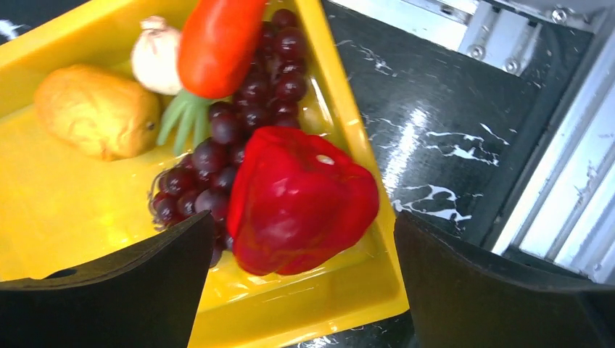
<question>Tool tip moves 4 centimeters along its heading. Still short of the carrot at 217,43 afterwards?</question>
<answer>yes</answer>
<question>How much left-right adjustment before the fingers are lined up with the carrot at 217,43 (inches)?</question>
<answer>left: 1.6 inches</answer>
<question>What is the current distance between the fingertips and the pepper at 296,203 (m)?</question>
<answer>0.009 meters</answer>
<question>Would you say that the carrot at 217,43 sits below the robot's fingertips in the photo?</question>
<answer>no</answer>
